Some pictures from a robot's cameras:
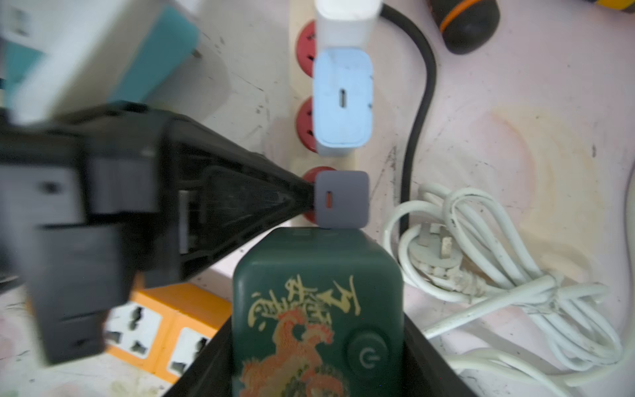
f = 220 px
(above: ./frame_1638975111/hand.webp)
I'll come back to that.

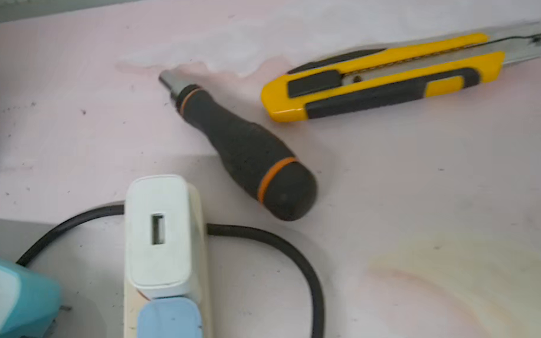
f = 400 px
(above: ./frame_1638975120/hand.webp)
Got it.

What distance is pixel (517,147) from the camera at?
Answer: 23.6cm
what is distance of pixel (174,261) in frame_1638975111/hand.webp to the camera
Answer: 9.4cm
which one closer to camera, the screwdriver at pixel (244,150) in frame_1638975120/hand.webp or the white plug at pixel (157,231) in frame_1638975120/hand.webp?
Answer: The white plug
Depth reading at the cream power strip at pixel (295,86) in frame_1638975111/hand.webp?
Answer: 17.0cm
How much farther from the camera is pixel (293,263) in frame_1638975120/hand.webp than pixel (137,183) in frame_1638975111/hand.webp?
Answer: 17.6cm
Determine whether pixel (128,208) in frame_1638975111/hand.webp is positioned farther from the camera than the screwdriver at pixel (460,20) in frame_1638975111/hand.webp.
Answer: No
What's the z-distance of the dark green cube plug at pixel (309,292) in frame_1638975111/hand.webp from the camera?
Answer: 7.0cm
